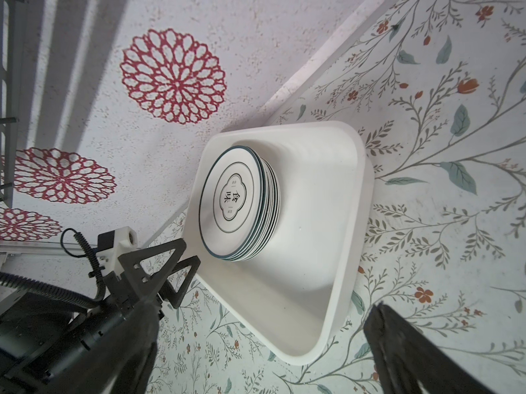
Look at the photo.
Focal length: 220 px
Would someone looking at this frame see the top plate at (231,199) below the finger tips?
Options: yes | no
no
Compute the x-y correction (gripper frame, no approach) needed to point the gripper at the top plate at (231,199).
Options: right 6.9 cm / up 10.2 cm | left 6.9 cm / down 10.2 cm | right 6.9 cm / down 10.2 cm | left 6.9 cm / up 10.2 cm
left 6.9 cm / down 10.2 cm
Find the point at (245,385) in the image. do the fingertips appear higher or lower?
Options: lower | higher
higher
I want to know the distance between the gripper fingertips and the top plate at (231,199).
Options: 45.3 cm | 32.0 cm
32.0 cm
